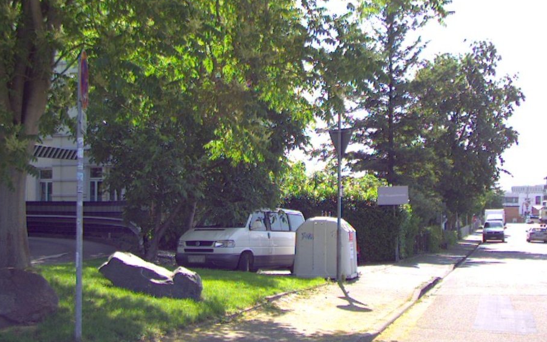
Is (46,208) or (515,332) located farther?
(46,208)

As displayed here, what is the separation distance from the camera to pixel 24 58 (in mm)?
8058

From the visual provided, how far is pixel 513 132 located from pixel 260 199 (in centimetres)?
2967

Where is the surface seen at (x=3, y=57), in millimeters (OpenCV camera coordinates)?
(-3905, -1576, 8527)

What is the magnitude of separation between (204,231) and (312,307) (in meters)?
5.59

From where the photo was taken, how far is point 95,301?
7.57 metres

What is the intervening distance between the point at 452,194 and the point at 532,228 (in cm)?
1954

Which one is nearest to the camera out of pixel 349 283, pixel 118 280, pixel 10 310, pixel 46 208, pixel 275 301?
pixel 10 310

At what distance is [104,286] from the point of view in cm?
855

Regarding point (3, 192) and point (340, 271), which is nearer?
point (3, 192)

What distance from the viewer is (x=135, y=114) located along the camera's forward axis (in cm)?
963

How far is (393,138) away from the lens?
36.3m

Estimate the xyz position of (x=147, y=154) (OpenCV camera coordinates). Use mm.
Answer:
(-3262, -398, 15285)

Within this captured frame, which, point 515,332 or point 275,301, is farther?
point 275,301

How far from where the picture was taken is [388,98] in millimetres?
35264

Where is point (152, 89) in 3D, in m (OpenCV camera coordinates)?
(-1.76, -1.13, 8.66)

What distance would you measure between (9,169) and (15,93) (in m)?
1.09

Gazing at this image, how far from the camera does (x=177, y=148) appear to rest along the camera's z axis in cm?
1559

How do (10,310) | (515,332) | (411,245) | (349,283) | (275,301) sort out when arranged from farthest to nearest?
(411,245)
(349,283)
(275,301)
(515,332)
(10,310)

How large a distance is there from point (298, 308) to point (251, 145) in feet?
8.84

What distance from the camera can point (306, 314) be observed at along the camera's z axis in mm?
8937

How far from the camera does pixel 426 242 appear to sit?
34795mm

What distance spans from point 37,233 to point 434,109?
27246mm
